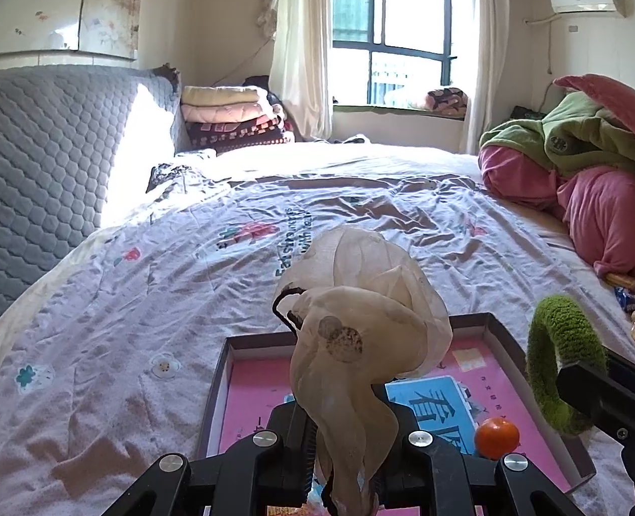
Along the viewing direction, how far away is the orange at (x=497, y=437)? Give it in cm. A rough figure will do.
18 centimeters
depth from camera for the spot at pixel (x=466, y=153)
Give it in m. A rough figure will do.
2.60 meters
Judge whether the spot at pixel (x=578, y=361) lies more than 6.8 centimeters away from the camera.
yes
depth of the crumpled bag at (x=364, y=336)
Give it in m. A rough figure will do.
0.08 meters
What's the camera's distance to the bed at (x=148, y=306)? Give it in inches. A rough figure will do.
16 inches
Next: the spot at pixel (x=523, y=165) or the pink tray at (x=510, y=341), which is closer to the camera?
the pink tray at (x=510, y=341)
